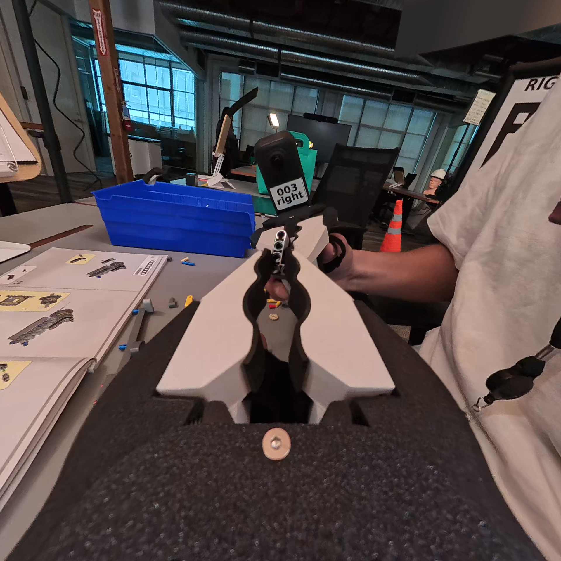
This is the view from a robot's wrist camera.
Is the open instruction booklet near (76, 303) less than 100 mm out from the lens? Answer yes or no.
No.
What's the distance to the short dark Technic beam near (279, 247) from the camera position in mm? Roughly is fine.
145 mm.
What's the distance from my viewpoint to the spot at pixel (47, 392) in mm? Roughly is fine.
184 mm.
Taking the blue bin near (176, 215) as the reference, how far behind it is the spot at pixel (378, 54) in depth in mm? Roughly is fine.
3603 mm.
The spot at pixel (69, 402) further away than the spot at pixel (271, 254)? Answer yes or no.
Yes.
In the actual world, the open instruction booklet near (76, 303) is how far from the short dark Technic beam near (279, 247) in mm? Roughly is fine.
305 mm.
